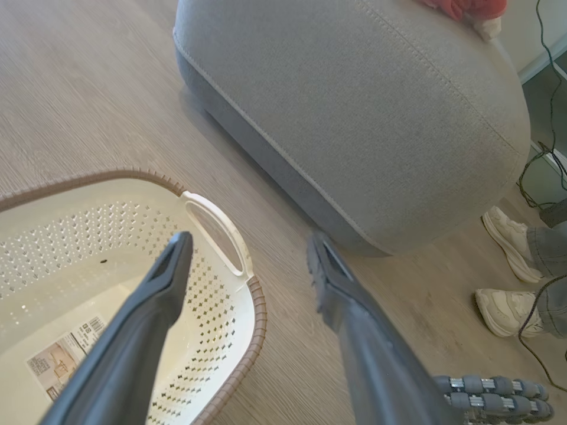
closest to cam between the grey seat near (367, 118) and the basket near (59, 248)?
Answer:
The basket
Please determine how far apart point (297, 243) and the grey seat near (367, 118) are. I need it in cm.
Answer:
Roughly 26.4 centimetres
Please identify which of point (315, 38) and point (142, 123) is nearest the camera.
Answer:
Point (315, 38)
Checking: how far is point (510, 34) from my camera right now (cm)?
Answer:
Roughly 131.5 centimetres
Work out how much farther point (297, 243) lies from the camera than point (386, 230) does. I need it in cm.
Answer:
Roughly 9.6 centimetres
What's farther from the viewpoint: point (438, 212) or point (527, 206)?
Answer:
Point (527, 206)
